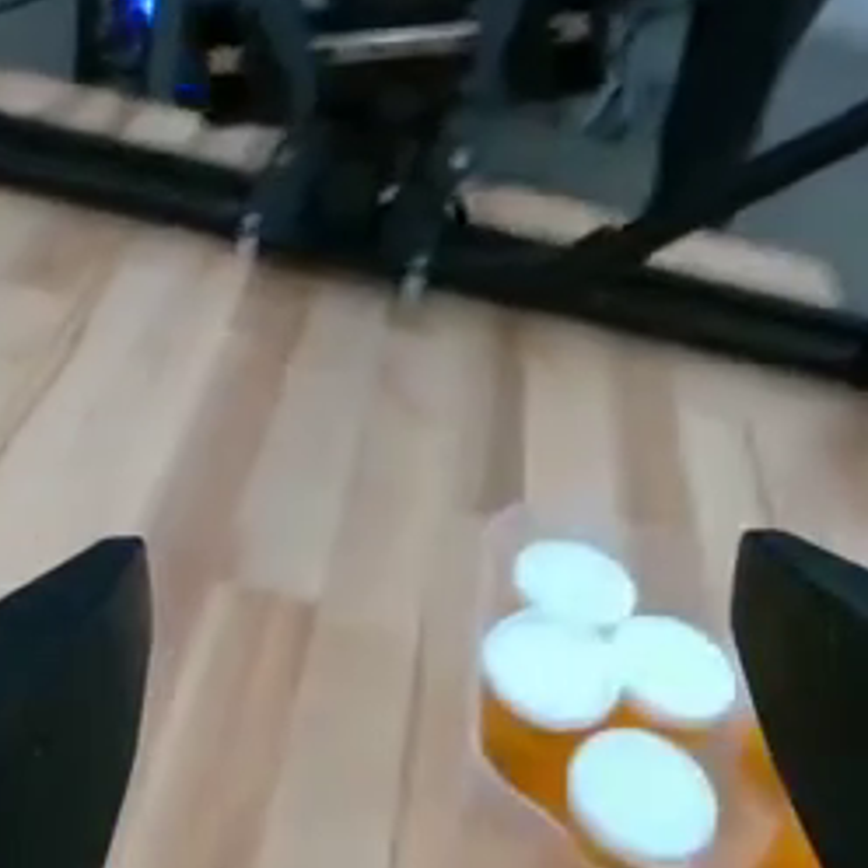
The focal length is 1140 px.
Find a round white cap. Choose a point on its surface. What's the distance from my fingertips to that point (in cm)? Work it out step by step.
Where the fingertips would meet: pixel (457, 587), depth: about 11.0 cm
Round white cap: pixel (572, 582), depth: about 41.7 cm
Ahead = object depth - fingertip depth = 41.7 - 11.0 = 30.7 cm
Right of the fingertips: about 7.1 cm
Down from the fingertips: about 5.2 cm
Straight-line distance = sqrt(ahead^2 + right^2 + down^2) = sqrt(30.7^2 + 7.1^2 + 5.2^2) = 31.9 cm
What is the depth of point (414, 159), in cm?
71.7
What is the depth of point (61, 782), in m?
0.083
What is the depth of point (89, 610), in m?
0.087
